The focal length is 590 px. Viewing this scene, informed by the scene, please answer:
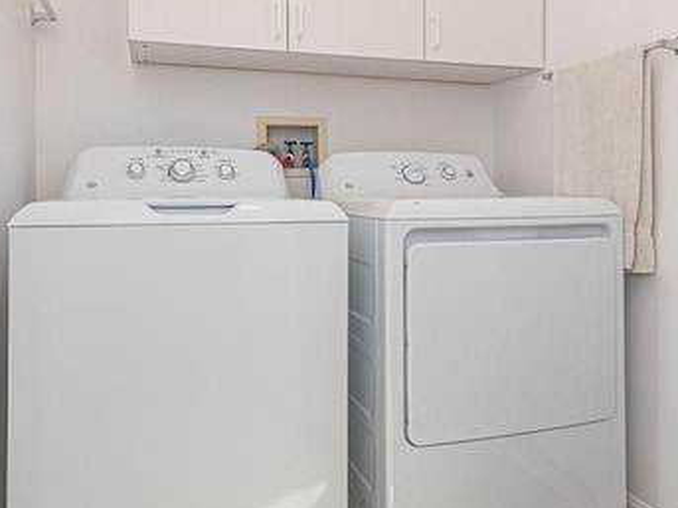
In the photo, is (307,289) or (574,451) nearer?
(307,289)

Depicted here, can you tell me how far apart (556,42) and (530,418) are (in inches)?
51.6

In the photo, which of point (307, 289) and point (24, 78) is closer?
point (307, 289)

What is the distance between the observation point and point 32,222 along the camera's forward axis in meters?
1.21

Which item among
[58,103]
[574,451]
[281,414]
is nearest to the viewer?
[281,414]

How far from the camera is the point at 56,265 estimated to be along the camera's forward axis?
123 cm

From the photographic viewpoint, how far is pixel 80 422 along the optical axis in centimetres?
127

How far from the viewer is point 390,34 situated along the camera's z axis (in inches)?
77.4

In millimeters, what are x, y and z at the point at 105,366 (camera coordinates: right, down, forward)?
(-491, 234, 1266)

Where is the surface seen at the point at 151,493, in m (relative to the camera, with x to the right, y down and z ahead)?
(-0.40, 0.51, 1.31)

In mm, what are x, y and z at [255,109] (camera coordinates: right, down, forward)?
(-312, -545, 2193)

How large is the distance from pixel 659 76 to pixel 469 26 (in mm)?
659

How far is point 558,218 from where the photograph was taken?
5.28 feet

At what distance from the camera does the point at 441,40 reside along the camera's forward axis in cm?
202

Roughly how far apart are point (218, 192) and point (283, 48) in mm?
510

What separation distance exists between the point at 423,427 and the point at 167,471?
2.01 ft

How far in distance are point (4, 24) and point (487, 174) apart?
167 centimetres

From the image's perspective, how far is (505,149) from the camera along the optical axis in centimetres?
245

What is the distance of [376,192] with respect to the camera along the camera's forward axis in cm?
203

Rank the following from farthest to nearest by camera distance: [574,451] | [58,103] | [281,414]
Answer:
[58,103] > [574,451] > [281,414]

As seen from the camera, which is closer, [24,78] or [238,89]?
[24,78]

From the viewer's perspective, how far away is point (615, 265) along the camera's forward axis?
1.68 metres

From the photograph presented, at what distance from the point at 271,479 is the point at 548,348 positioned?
0.78 m
